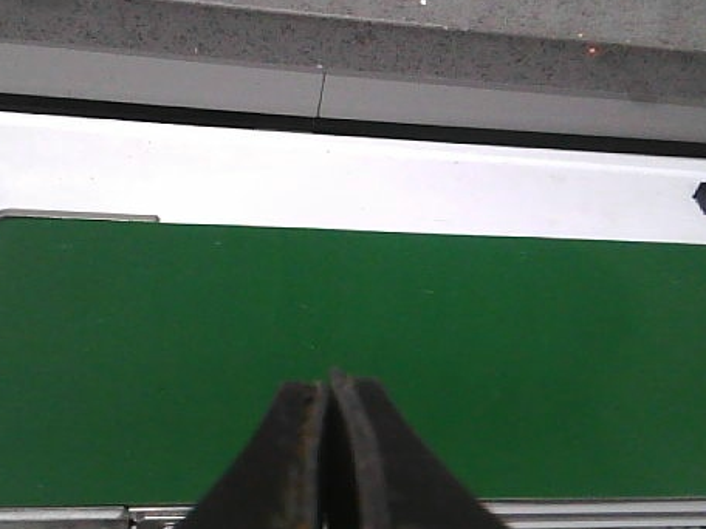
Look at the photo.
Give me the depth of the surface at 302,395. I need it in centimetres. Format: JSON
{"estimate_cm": 10.6}
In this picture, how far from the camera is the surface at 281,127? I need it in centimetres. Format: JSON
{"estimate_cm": 56.2}
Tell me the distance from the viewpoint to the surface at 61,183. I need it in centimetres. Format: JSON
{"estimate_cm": 48.0}
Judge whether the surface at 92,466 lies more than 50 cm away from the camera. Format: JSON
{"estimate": false}
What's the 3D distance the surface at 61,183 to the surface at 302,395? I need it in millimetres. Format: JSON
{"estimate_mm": 420}
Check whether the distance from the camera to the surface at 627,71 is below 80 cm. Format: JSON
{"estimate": true}
